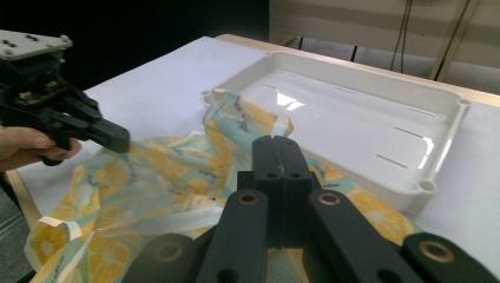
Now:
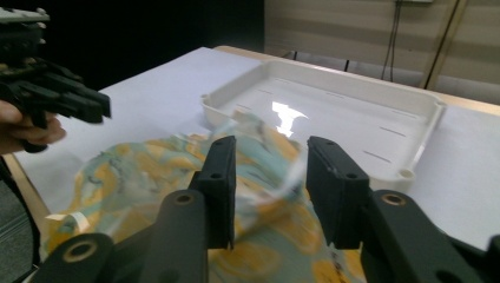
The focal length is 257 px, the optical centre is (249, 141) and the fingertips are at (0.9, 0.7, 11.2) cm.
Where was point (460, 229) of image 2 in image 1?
[487, 246]
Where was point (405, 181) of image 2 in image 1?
[425, 194]
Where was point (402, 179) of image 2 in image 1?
[422, 192]
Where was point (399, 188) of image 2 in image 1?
[416, 201]
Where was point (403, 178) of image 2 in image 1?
[424, 191]
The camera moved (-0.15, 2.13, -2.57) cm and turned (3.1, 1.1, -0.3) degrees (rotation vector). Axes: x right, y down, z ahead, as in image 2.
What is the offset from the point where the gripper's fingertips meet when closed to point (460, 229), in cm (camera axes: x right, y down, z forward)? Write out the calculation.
Same point in image 1: (487, 246)
Lens distortion: small
Without the rotation = (487, 246) rotated by (-3.1, -1.1, 0.3) degrees = (483, 262)
Disparity in y = 262 - 229 = 33 px
Pixels from centre = 262 - 141 = 121 px
Depth = (focal length * move down - pixels from centre * move ahead) / disparity = (257 * 2.13 - 121 * (-2.57)) / 33 = (547.41 - (-310.97)) / 33 = 858.38 / 33 = 26.0 cm
Right of the camera ~ 21.6 cm
Down from the camera ~ 9.0 cm
Offset = (right, down, depth) - fingertips = (21.6, 9.0, 26.0) - (0.9, 0.7, 11.2) = (20.7, 8.3, 14.8) cm
Between the fingers? no
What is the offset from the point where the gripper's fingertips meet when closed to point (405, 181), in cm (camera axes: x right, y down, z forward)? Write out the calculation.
Same point in image 1: (425, 194)
Lens distortion: small
Without the rotation = (425, 194) rotated by (-3.1, -1.1, 0.3) degrees = (420, 209)
Disparity in y = 209 - 181 = 28 px
Pixels from centre = 209 - 141 = 68 px
Depth = (focal length * move down - pixels from centre * move ahead) / disparity = (257 * 2.13 - 68 * (-2.57)) / 28 = (547.41 - (-174.76)) / 28 = 722.17 / 28 = 25.8 cm
Right of the camera = (x - centre x) * depth / focal length = (405 - 249) * 25.8 / 257 = 15.7 cm
Down from the camera = (y - centre y) * depth / focal length = (181 - 141) * 25.8 / 257 = 4.0 cm
Offset = (right, down, depth) - fingertips = (15.7, 4.0, 25.8) - (0.9, 0.7, 11.2) = (14.8, 3.3, 14.6) cm
Between the fingers? no
